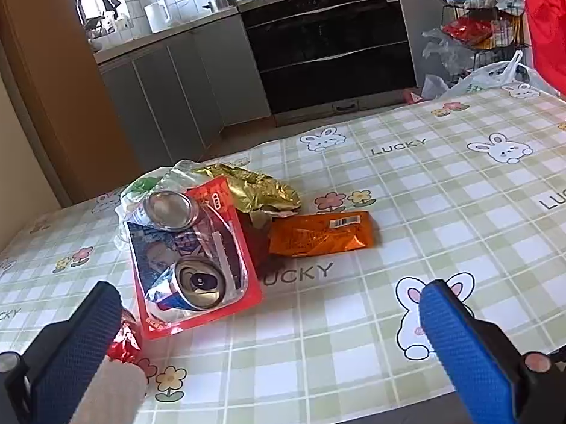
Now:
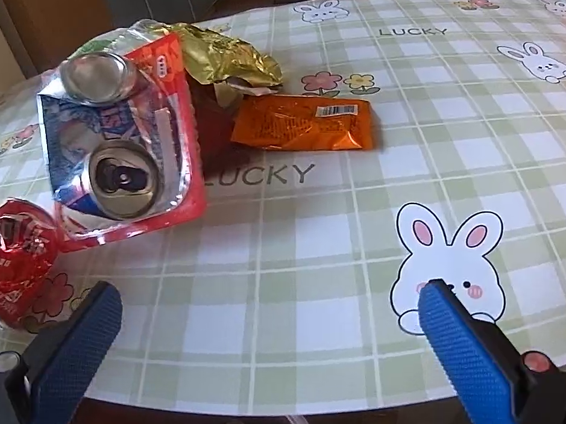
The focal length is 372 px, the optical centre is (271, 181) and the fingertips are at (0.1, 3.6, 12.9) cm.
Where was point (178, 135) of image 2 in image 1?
[234, 249]
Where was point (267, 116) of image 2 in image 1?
[293, 232]
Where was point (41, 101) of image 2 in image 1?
[127, 227]
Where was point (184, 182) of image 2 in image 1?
[244, 281]
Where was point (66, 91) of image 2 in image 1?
[150, 220]
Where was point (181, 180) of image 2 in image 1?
[241, 280]
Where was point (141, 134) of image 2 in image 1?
[204, 250]
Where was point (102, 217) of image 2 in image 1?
[187, 309]
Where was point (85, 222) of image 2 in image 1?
[165, 316]
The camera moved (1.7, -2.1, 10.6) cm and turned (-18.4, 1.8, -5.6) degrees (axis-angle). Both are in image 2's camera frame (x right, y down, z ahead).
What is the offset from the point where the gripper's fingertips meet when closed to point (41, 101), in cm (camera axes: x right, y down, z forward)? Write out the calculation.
In image 1: (127, 227)
Lens distortion: too large to triangulate
Estimated depth ≈ 22.1 cm
Right of the camera ≈ -16.2 cm
Down from the camera ≈ -5.7 cm
From the fingertips = (right, down, depth) − fingertips = (-16.2, -5.7, 22.1) − (0.1, 3.6, 12.9) = (-16.3, -9.3, 9.2) cm
If I closed now, would that point be between the fingertips? no
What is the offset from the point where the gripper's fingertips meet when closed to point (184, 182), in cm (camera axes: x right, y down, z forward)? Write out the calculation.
In image 1: (244, 281)
Lens distortion: small
With the camera's turn undone = (244, 281) rotated by (18.4, -1.8, 5.6) degrees = (230, 156)
Parallax in x = 230 − 184 = 46 px
Pixels from centre = 230 − 271 = -41 px
Depth = (focal length × move right − pixels from centre × move ahead) / parallax = (372 × 1.7 − (-41) × 10.6) / 46 = (632.4 − (-434.6)) / 46 = 1067 / 46 = 23.2 cm
Right of the camera ≈ -5.6 cm
Down from the camera ≈ 0.1 cm
From the fingertips = (right, down, depth) − fingertips = (-5.6, 0.1, 23.2) − (0.1, 3.6, 12.9) = (-5.7, -3.5, 10.3) cm
If I closed now, would that point be between the fingertips? no
